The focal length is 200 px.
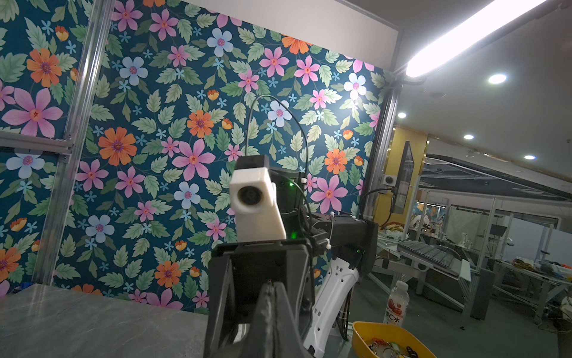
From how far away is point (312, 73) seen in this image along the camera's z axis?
2.407 ft

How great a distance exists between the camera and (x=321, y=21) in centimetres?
82.3

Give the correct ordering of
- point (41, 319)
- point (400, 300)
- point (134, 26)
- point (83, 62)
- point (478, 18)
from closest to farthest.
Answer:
point (478, 18) → point (41, 319) → point (83, 62) → point (134, 26) → point (400, 300)

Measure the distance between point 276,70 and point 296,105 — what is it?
13.2cm

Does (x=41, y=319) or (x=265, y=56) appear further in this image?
(x=265, y=56)

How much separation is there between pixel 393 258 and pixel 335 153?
452 millimetres

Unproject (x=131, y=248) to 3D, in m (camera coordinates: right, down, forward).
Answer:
(-0.489, 0.216, 0.687)

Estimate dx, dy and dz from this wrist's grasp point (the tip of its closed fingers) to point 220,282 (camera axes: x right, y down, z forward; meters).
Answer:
(-0.044, 0.029, 0.075)

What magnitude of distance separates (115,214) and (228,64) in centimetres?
61.9

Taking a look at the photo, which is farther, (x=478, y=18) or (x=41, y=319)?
(x=41, y=319)

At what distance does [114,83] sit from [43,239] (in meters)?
0.51

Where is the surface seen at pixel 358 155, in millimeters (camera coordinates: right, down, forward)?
(322, -92, 765)

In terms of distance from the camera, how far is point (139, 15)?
0.67 metres

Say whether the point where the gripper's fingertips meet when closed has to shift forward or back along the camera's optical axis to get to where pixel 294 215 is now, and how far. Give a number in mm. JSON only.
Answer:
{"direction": "forward", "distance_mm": 195}

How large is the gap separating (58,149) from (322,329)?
33.61 inches

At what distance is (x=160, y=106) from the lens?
26.91 inches

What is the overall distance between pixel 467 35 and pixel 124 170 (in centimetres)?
104.2

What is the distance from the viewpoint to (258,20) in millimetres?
783

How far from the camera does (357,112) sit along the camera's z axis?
0.76 metres

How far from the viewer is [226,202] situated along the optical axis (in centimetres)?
72.1

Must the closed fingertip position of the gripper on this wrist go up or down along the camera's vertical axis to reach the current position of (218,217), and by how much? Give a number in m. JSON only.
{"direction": "down", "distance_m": 0.069}

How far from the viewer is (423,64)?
60.9cm

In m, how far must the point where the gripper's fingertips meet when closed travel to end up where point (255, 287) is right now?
0.10

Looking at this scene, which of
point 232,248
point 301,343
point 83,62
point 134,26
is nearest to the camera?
point 301,343

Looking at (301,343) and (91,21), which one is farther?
(91,21)

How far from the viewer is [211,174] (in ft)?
2.33

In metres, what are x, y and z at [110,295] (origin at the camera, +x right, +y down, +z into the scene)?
(-0.560, 0.364, 0.681)
